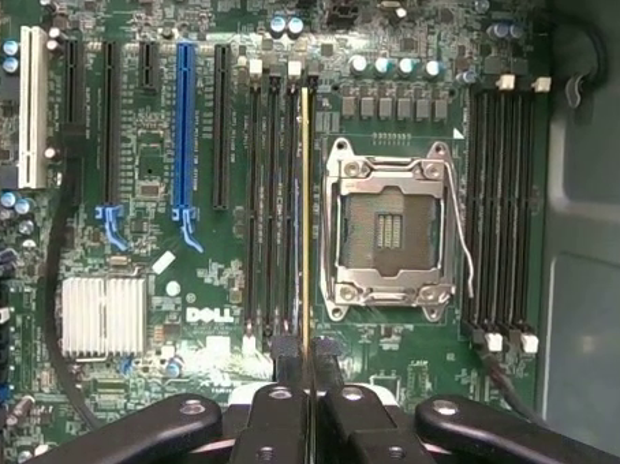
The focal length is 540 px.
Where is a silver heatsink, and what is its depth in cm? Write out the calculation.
Location: (104, 313)
Endpoints: (60, 315), (145, 315)
Span in pixels = 145 - 60 = 85 px
Physical span ~ 4.7 cm
Depth = focal length * physical span / span in pixels = 540 * 4.7 / 85 = 29.9 cm
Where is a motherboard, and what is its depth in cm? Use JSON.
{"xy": [182, 265], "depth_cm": 30.4}
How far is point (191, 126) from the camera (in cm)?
30.0
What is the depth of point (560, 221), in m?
0.299
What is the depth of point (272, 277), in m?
0.304
